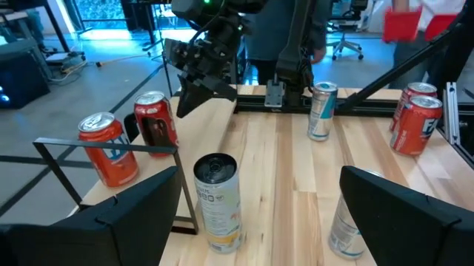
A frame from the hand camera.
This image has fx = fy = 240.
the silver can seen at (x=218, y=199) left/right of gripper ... left
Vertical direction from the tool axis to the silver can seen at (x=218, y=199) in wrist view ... down
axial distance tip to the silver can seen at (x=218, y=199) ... 15 centimetres
